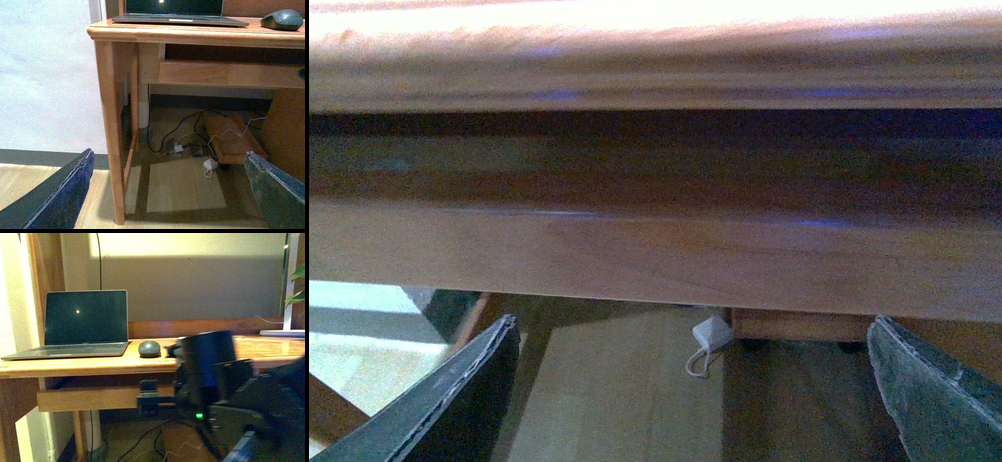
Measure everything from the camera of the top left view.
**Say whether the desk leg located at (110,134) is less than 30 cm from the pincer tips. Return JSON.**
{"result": false}

